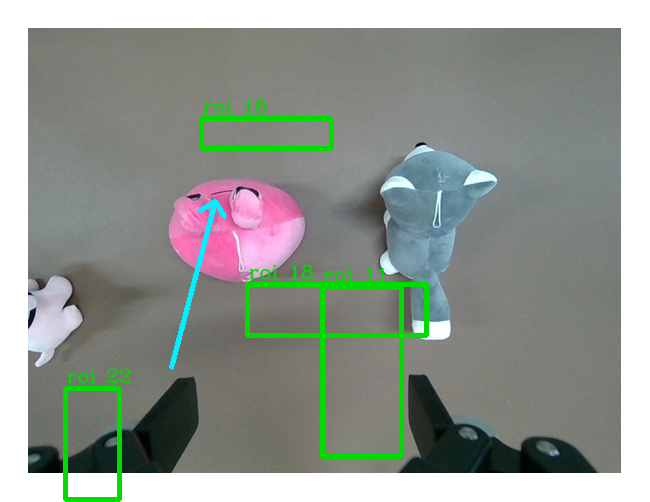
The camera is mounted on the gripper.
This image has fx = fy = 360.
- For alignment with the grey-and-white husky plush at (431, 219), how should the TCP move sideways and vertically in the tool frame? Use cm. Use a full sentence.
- The offset is 14.4 centimeters to the right and 6.7 centimeters up.
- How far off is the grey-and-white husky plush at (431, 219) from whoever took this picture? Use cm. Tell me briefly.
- Its depth is about 44.8 centimeters.
